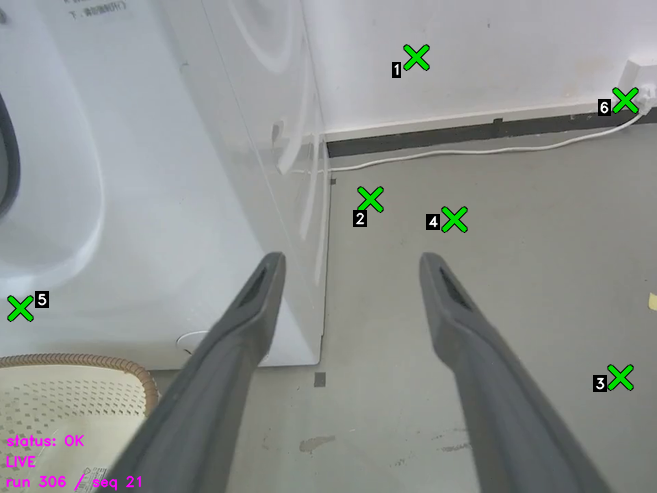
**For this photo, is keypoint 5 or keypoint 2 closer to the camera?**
keypoint 5

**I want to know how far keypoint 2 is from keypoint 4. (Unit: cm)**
17.6 centimetres

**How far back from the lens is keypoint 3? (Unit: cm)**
41.6 centimetres

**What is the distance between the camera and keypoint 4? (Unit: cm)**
63.3 centimetres

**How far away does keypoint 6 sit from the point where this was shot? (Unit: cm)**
72.6 centimetres

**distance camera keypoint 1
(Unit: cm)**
67.8 centimetres

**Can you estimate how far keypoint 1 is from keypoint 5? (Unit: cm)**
74.2 centimetres

